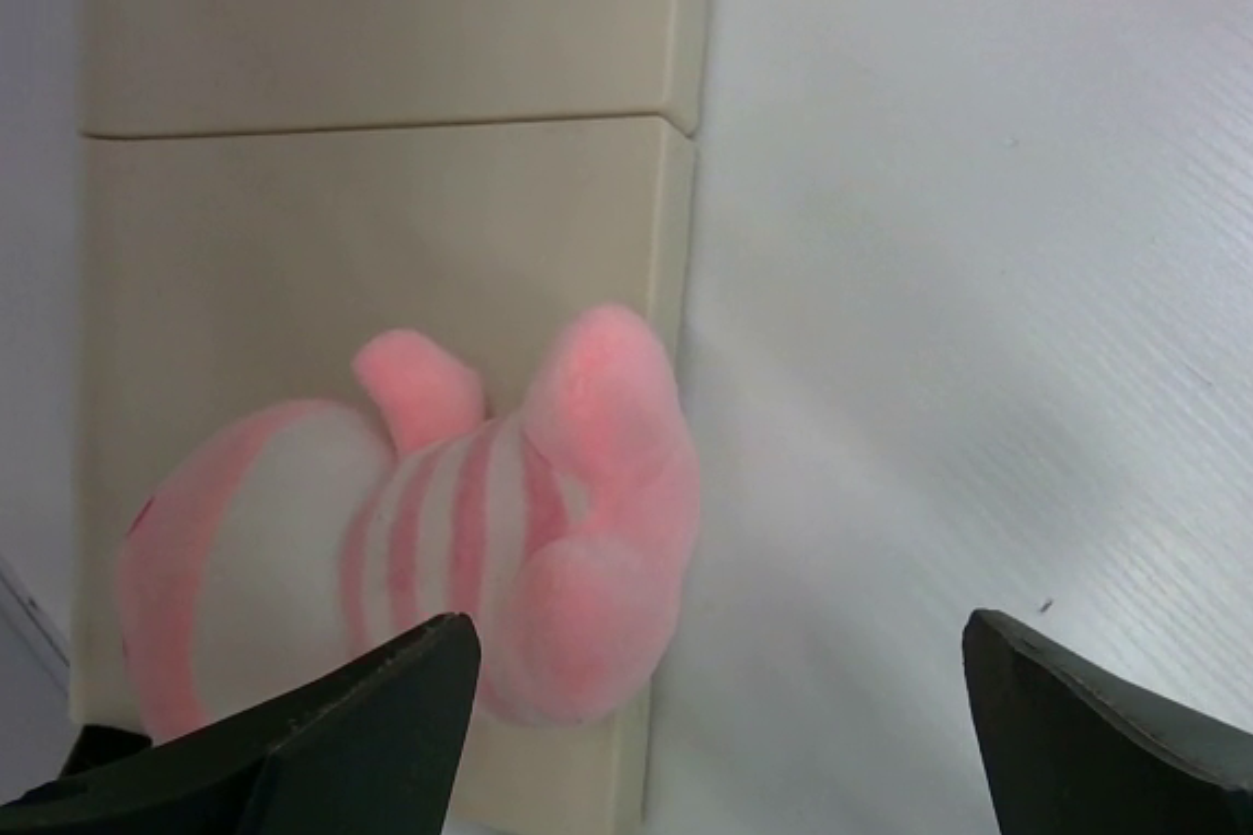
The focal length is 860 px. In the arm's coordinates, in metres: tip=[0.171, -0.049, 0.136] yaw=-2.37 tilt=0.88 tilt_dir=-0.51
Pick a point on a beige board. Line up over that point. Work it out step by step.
Beige board: pixel (171, 66)
Going straight down, the gripper lands at: (852, 570)
Offset right in the picture ≈ -0.236 m
Offset up in the picture ≈ 0.178 m
Picture right, in the arm's axes = (cos(yaw), sin(yaw)) = (cos(-2.37), sin(-2.37)) = (-0.717, -0.697)
Picture up, in the arm's axes = (-sin(yaw), cos(yaw)) = (0.697, -0.717)
Move = offset right · picture right + offset up · picture up = -0.236 · (-0.717, -0.697) + 0.178 · (0.697, -0.717) = (0.293, 0.037) m
Target = tip + move = (0.171, -0.049) + (0.293, 0.037) = (0.464, -0.012) m
Distance to move = √(0.293² + 0.037²) = 0.295 m
Lined up already (within 0.02 m)? 0.295 ≥ 0.02, so no
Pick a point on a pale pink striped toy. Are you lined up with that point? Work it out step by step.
Pale pink striped toy: pixel (318, 530)
Going straight down, the gripper lands at: (852, 570)
Offset right in the picture ≈ -0.124 m
Offset up in the picture ≈ 0.016 m
Picture right, in the arm's axes = (cos(yaw), sin(yaw)) = (cos(-2.37), sin(-2.37)) = (-0.717, -0.697)
Picture up, in the arm's axes = (-sin(yaw), cos(yaw)) = (0.697, -0.717)
Move = offset right · picture right + offset up · picture up = -0.124 · (-0.717, -0.697) + 0.016 · (0.697, -0.717) = (0.100, 0.075) m
Target = tip + move = (0.171, -0.049) + (0.100, 0.075) = (0.271, 0.026) m
Distance to move = √(0.100² + 0.075²) = 0.125 m
Lined up (within 0.02 m)? 0.125 ≥ 0.02, so no
